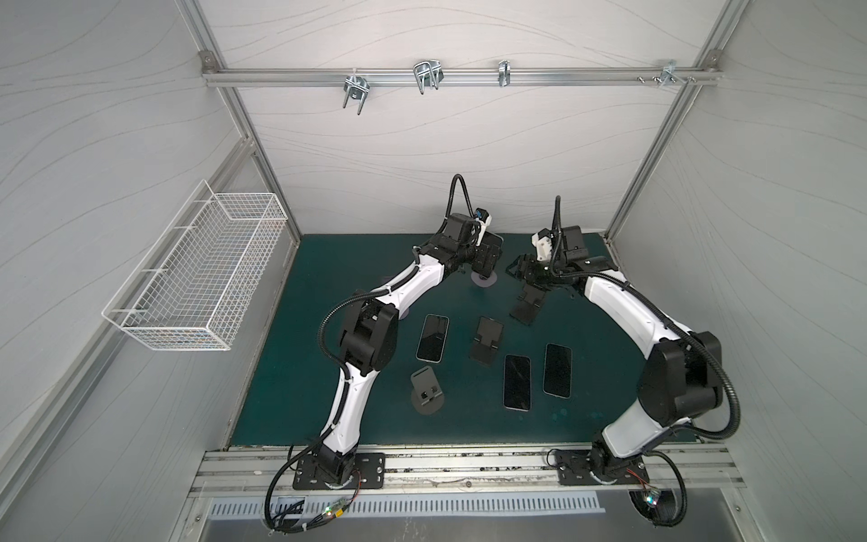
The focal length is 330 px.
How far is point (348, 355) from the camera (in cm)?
59.9
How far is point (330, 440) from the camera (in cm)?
63.6
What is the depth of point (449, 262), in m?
0.725
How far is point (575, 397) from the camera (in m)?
0.861
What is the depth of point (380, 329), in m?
0.556
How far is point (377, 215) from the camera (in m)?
1.199
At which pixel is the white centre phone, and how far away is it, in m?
(423, 351), 0.934 m
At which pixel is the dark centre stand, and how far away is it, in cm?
(486, 343), 91.5 cm
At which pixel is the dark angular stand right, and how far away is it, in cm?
(526, 310), 102.0 cm
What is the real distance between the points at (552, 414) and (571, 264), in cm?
41.8
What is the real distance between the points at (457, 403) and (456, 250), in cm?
40.2
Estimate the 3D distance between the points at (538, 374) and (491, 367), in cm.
12.7
